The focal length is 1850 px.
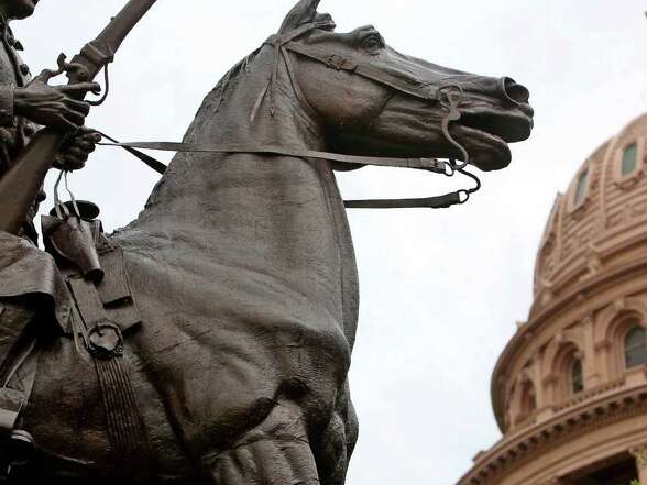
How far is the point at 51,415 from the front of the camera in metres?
5.96

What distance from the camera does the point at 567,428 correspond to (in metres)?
62.4

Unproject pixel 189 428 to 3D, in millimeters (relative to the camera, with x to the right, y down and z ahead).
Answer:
(-432, 601, 5969)

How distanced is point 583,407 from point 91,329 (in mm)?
57004

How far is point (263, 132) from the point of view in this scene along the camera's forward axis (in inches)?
266

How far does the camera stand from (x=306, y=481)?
5904 mm

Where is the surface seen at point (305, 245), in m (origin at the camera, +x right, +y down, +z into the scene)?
(-0.06, 0.01, 6.50)

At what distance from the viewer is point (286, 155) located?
667 cm

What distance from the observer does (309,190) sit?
6644 mm

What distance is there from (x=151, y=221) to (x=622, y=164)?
68838 mm

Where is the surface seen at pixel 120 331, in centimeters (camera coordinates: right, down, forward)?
(-67, 30, 611)

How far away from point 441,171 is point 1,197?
63.7 inches

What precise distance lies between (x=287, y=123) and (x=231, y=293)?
0.84 meters

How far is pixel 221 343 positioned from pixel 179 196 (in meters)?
0.85

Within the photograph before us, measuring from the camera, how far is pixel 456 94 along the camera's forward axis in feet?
22.6

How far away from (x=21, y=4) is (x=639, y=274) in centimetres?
6244

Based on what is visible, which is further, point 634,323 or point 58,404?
point 634,323

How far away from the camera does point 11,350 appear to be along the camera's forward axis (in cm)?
598

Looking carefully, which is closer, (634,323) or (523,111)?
(523,111)

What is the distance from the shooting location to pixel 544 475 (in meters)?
62.7

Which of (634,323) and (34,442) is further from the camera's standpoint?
(634,323)
